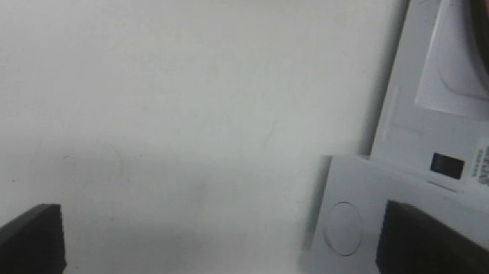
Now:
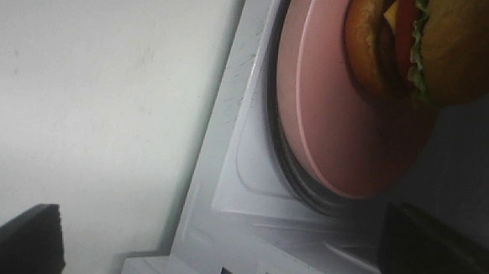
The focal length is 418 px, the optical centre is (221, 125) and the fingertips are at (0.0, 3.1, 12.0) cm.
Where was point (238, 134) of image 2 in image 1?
[438, 32]
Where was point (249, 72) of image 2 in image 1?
out of view
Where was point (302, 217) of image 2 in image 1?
out of view
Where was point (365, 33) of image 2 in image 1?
out of view
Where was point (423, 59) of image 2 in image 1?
out of view
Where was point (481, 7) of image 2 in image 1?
out of view
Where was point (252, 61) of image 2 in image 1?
out of view
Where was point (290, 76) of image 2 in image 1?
out of view
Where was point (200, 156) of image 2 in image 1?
[394, 64]
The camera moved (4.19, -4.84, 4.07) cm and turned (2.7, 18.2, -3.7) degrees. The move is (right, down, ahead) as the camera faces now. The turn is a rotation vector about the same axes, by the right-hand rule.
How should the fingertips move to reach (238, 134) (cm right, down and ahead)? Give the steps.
Match in image 1: (438, 32)
Lens distortion: small
With the camera's turn undone = (438, 32) rotated by (-2.7, -18.2, 3.7) degrees = (292, 70)
Shift in y = 70 - 134 = -64 px
Pixels from centre = 70 - 125 = -55 px
Depth = (focal length · move down - pixels from centre · move ahead) / shift = (418 · (-4.84) - (-55) · 4.07) / (-64) = (-2023.12 - (-223.85)) / (-64) = -1799.27 / (-64) = 28.1 cm
Right of the camera = (x - centre x) · depth / focal length = (238 - 221) · 28.1 / 418 = 1.1 cm
Down from the camera = (y - centre y) · depth / focal length = (134 - 125) · 28.1 / 418 = 0.6 cm
Offset = (right, down, depth) - fingertips = (1.1, 0.6, 28.1) - (0.0, 3.1, 12.0) = (1.1, -2.5, 16.1) cm
Is that point where the fingertips would close? no
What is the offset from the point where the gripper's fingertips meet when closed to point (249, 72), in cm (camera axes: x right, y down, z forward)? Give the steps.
Match in image 1: out of view, so can't triangulate
Estimated depth ≈ 28.3 cm
Right of the camera = (x - centre x) · depth / focal length = (249 - 221) · 28.3 / 418 = 1.9 cm
Down from the camera = (y - centre y) · depth / focal length = (72 - 125) · 28.3 / 418 = -3.6 cm
Offset = (right, down, depth) - fingertips = (1.9, -3.6, 28.3) - (0.0, 3.1, 12.0) = (1.9, -6.7, 16.3) cm
Is that point where the fingertips would close? no
